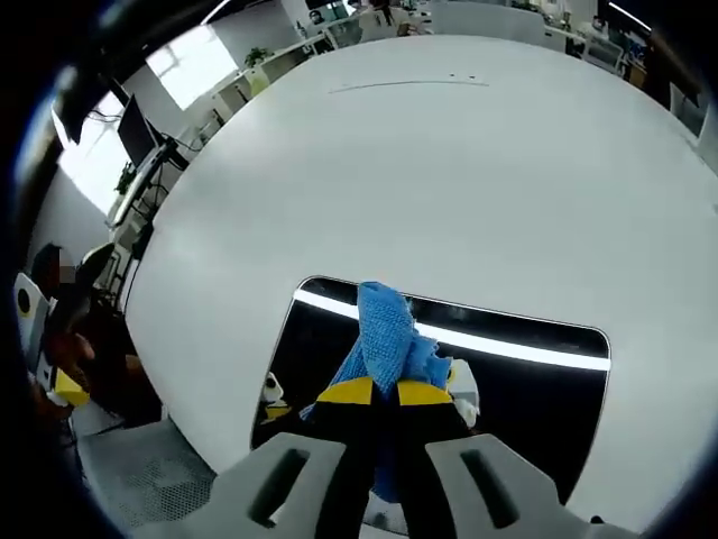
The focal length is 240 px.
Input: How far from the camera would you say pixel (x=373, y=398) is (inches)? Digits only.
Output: 3.4
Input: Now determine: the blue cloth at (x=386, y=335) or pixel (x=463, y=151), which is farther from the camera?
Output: pixel (x=463, y=151)
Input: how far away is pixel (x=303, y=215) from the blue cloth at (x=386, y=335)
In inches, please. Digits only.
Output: 6.0
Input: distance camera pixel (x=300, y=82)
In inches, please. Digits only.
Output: 19.4
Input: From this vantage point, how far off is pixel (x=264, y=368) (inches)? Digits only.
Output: 6.2
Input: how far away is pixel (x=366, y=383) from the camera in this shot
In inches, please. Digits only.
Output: 3.7
